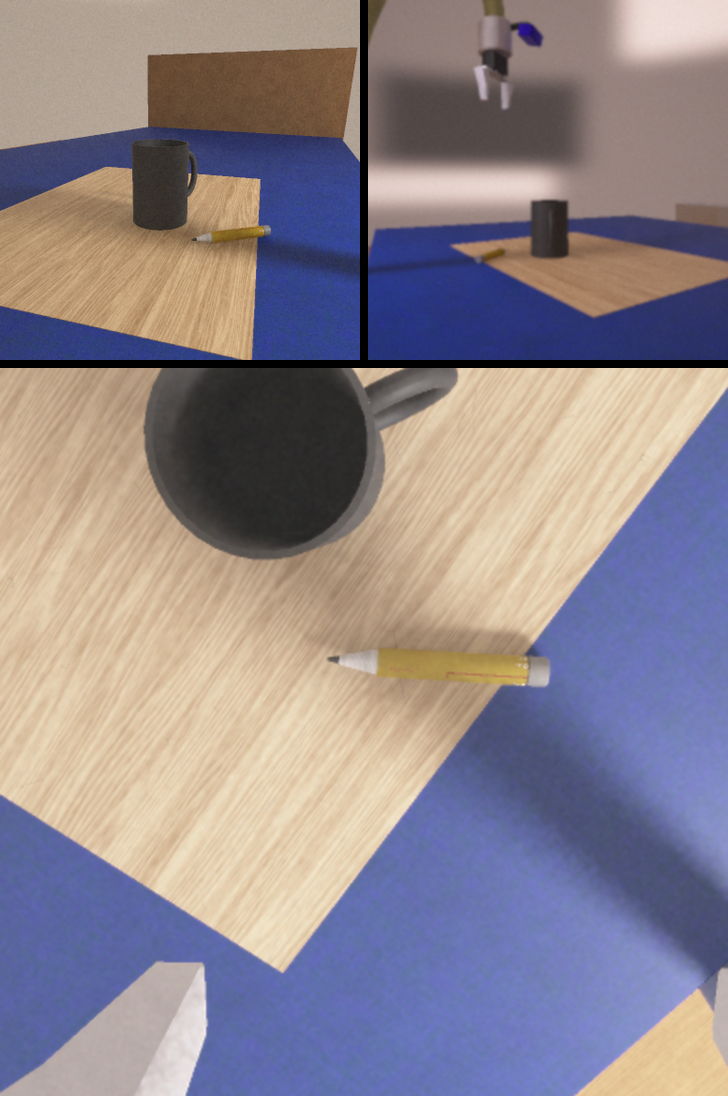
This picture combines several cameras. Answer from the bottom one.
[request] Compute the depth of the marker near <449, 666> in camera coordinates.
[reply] 42.3 centimetres or so.
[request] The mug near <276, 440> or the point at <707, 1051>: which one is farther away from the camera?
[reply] It's the point at <707, 1051>.
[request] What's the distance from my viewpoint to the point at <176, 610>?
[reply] Around 43.8 centimetres.
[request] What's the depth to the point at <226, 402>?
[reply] I'd estimate 39.1 centimetres.
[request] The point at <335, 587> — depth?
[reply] Approximately 43.1 centimetres.
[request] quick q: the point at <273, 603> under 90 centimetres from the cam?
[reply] Yes.
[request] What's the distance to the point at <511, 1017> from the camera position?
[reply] Close to 48.3 centimetres.
